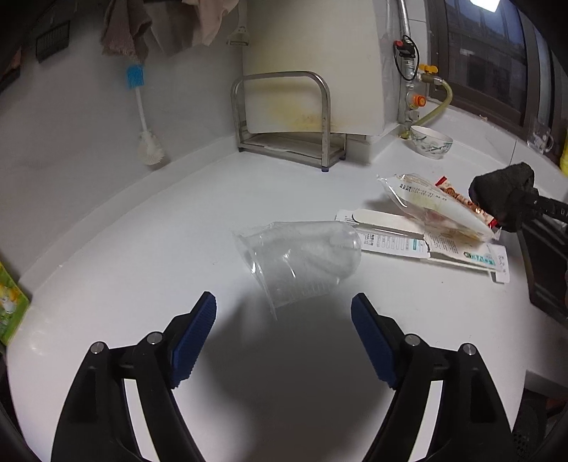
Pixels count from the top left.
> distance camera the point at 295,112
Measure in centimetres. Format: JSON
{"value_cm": 32.6}
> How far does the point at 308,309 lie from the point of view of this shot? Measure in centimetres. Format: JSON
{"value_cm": 17.2}
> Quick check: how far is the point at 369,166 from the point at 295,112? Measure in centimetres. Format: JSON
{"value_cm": 16.6}
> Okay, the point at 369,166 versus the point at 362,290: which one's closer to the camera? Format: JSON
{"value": "point at 362,290"}
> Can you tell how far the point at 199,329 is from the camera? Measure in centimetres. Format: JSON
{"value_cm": 8.5}
